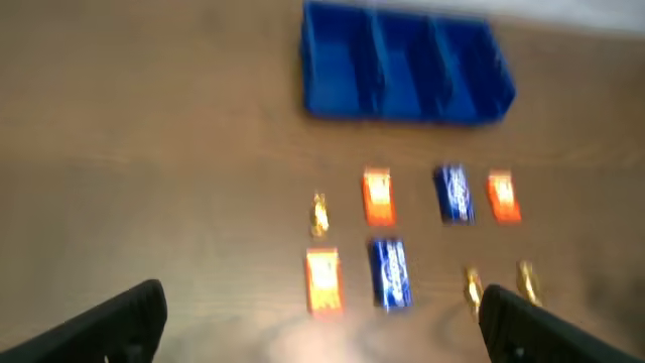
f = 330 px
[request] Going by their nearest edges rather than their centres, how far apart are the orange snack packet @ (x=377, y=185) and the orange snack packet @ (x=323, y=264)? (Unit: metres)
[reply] 0.06
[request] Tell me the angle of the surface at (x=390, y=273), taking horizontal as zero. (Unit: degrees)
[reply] 8
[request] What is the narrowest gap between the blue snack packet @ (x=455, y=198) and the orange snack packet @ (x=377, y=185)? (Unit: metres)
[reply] 0.06
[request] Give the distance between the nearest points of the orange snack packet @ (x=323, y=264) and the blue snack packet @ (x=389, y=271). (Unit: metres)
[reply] 0.04
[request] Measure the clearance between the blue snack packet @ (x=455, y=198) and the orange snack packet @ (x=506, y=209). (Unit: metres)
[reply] 0.04
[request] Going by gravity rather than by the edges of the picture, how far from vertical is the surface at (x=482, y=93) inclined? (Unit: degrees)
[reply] 0
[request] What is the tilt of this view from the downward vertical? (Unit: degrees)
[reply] 28
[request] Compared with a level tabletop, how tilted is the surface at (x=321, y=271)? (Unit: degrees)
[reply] 0
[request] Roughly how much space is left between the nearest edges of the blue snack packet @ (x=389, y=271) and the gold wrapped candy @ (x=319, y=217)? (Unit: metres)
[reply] 0.05
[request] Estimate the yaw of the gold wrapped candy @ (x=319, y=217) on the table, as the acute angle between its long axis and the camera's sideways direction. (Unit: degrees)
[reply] 89
